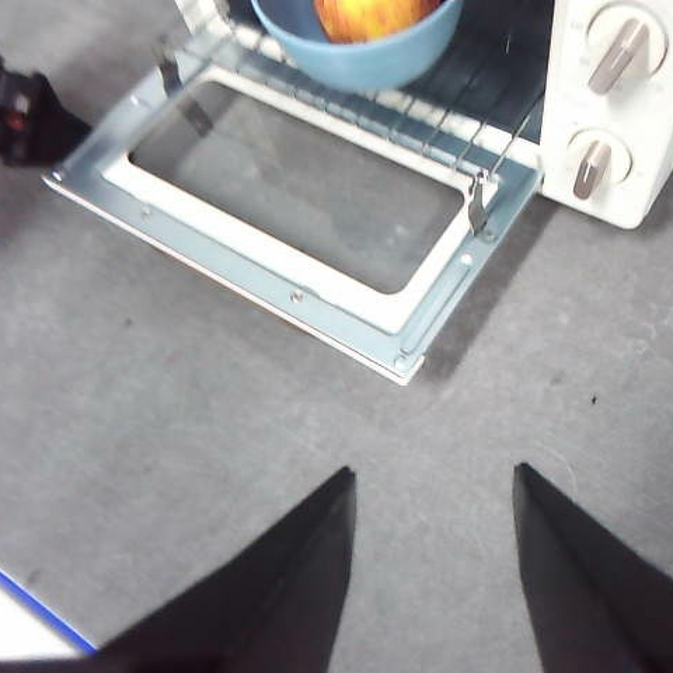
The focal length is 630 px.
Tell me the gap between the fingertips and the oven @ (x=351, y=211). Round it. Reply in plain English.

roughly 0.35 m

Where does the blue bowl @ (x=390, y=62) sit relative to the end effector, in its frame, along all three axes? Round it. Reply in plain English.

0.02 m left, 0.09 m up and 0.26 m forward, relative to the hand.

